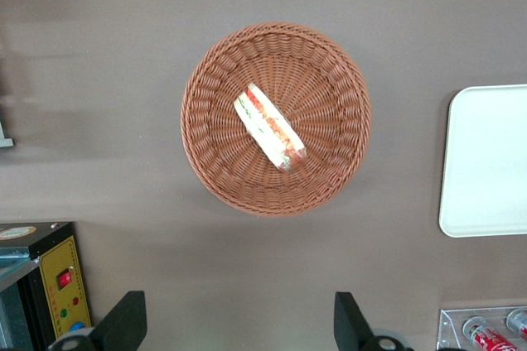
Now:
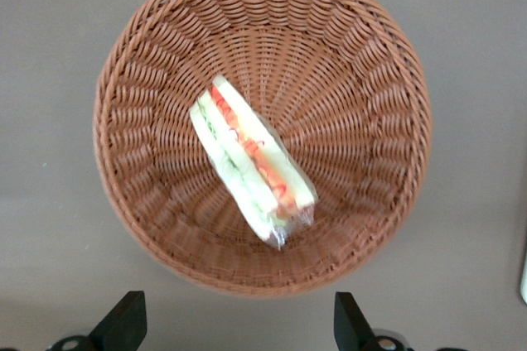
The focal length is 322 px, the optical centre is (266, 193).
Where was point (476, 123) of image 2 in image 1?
[404, 113]
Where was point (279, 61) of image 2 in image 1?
[285, 75]
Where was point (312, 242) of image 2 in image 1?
[304, 185]
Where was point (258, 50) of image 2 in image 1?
[273, 69]
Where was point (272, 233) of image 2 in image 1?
[282, 162]
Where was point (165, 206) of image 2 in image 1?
[215, 161]
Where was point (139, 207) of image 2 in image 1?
[202, 159]
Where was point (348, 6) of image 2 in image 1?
[323, 47]
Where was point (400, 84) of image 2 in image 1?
[353, 89]
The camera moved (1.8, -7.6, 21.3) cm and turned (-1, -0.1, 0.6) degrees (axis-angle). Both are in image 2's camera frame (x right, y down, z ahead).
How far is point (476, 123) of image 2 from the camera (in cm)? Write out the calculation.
Same point in image 1: (404, 113)
Lens distortion: small
Corrected for the turn = (404, 113) rotated by (1, 0.1, -0.6) degrees = (404, 105)
Disparity in x = 404 - 476 = -72 px
Pixels from centre = 404 - 266 = 138 px
Depth = (focal length · move right - pixels from centre · move ahead) / disparity = (322 · 1.8 - 138 · 21.3) / (-72) = (579.6 - 2939.4) / (-72) = -2359.8 / (-72) = 32.8 cm
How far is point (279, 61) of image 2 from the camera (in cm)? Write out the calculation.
Same point in image 1: (285, 75)
Lens distortion: small
Corrected for the turn = (285, 75) rotated by (1, 0.1, -0.6) degrees = (284, 68)
Disparity in y = 68 - 61 = 7 px, too small to triangulate
Depth by eye ≈ 29.8 cm
